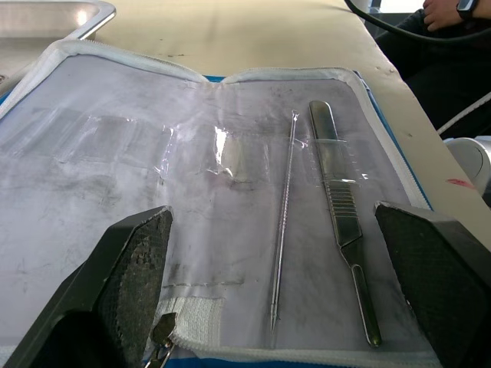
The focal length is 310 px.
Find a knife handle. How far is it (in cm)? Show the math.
Position in the image: (372, 333)
Edge pixels: (355, 264), (376, 347)
Size in the image = sqrt((376 - 355)^2 + (347 - 264)^2) = 86 px
Actual size ≈ 2.3 cm
Depth = focal length * actual size / size in the image = 310 * 2.3 / 86 = 8.3 cm
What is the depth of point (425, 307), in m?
0.073
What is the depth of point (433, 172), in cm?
12.9
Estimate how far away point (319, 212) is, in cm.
10.8
